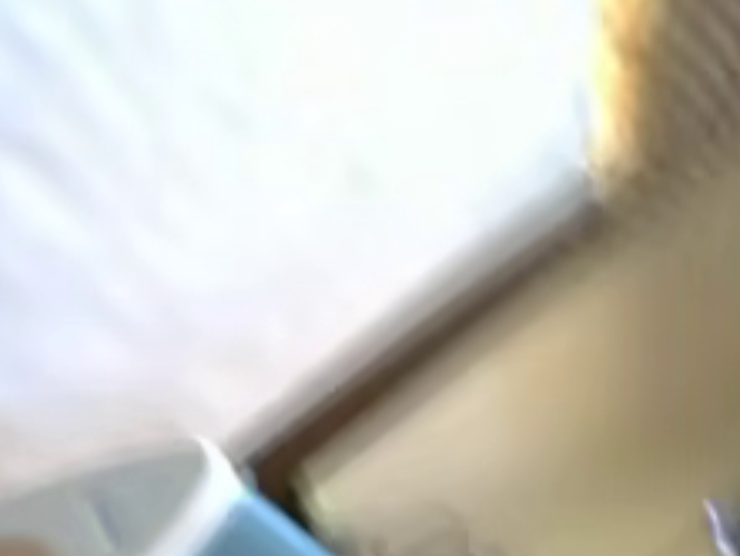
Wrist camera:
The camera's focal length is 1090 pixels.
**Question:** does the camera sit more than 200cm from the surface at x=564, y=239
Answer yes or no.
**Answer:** No.

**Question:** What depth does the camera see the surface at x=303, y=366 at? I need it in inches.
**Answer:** 42.3in.

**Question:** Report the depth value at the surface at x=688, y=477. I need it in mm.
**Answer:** 3339mm.

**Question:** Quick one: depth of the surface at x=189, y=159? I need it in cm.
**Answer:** 75.0cm.

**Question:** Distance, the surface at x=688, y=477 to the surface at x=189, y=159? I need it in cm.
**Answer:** 285.1cm.

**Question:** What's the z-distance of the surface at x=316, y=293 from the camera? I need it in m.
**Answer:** 0.990m.

